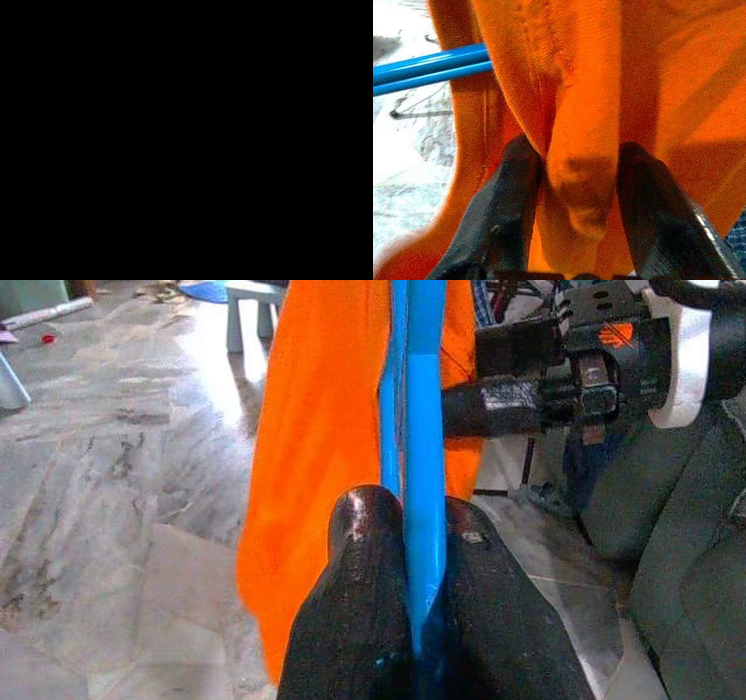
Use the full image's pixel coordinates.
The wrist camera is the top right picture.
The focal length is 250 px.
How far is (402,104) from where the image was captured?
97.8 centimetres

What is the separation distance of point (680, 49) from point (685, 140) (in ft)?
0.123

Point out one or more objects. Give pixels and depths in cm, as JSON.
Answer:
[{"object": "blue bars", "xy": [420, 68], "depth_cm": 7.7}]

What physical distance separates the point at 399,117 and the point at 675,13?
107.9 cm

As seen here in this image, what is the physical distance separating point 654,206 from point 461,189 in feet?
0.248

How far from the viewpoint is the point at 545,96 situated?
0.245ft

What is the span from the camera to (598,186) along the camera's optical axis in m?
0.075

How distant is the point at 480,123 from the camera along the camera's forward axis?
9.2cm

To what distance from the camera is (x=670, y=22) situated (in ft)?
0.276

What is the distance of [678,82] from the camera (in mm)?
95

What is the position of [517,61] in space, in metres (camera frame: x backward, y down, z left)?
(-0.068, -0.022, 0.012)

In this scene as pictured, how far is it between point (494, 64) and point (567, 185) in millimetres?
40

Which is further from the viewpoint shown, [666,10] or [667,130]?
[667,130]

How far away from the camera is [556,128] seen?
2.93 inches

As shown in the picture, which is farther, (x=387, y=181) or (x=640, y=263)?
(x=387, y=181)

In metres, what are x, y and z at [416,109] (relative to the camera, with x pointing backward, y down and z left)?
(-0.981, -0.120, 0.565)

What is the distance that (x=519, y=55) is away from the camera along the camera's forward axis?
0.222 ft

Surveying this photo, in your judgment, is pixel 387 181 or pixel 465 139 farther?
pixel 387 181
